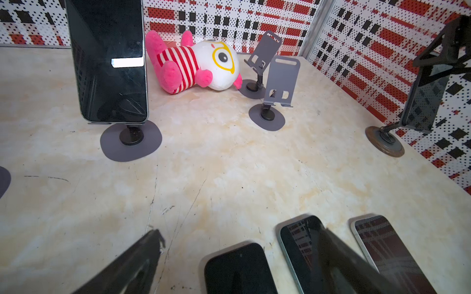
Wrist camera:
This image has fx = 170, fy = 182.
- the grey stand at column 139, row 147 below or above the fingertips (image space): Above.
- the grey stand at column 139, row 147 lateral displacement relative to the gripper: 15.2 cm left.
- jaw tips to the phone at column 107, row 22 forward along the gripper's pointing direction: 16.3 cm.
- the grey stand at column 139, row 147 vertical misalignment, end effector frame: 3.1 cm down.
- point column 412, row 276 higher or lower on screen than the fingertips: Lower.
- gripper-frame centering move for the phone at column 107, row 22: 14.5 cm left; 11.9 cm up.
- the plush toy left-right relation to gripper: Left.
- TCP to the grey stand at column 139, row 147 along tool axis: 17.1 cm.
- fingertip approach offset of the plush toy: 31.6 cm.
